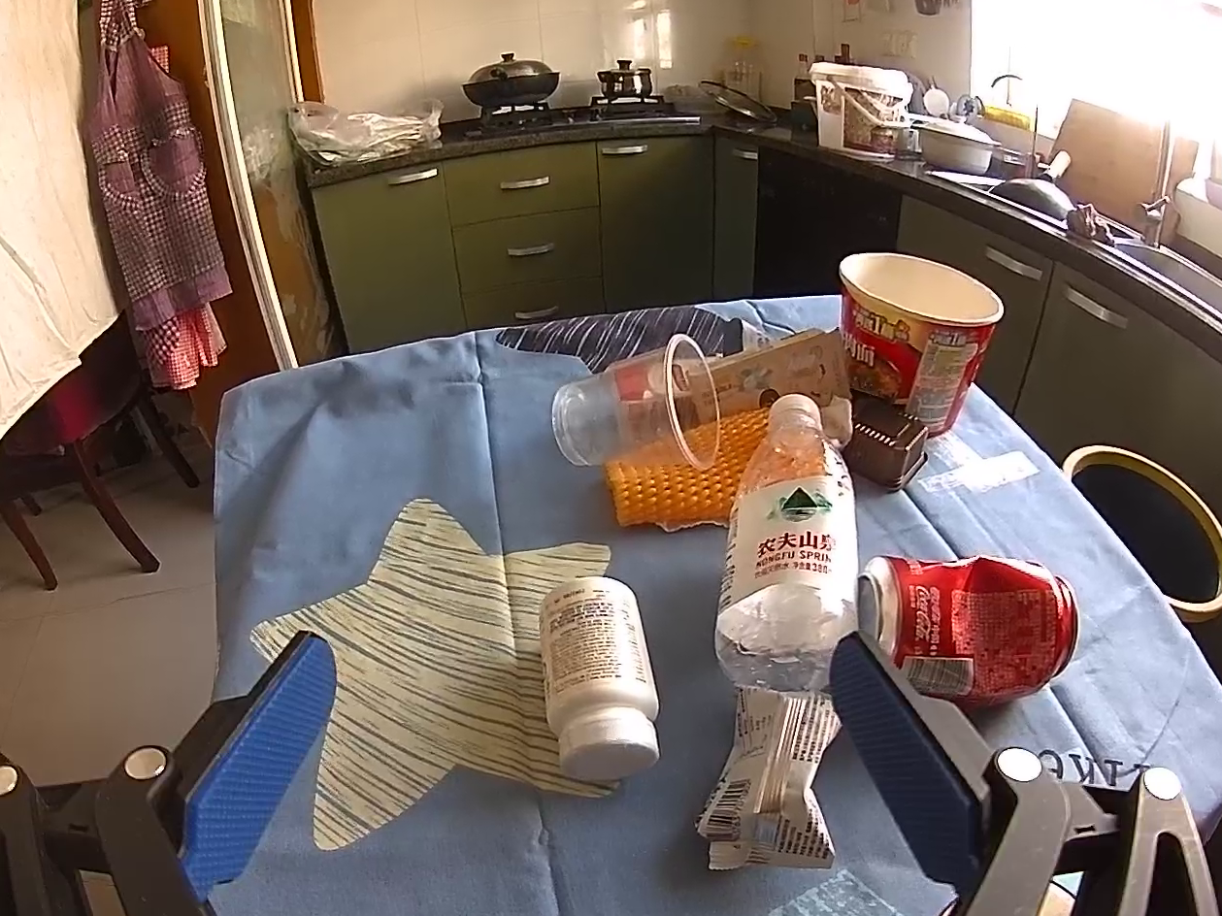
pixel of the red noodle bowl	(917, 343)
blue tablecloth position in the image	(393, 459)
